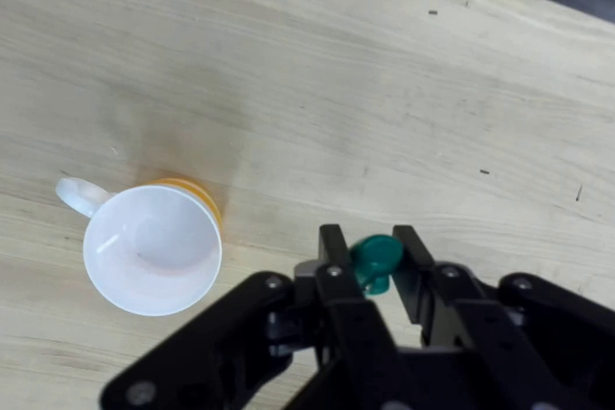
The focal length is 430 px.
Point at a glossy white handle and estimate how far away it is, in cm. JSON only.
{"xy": [85, 196], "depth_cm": 23.5}
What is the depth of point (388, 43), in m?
0.309
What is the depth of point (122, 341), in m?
0.323
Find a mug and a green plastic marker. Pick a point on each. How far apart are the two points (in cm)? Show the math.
Mug: at (152, 235), depth ≈ 29.5 cm
Green plastic marker: at (378, 249), depth ≈ 14.9 cm
Gap across the image ≈ 12.6 cm
Depth gap = 29.5 - 14.9 = 14.6 cm
Distance = √(gap across the image² + depth gap²) = √(12.6² + 14.6²) = 19.3 cm
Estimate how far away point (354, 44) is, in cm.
30.6
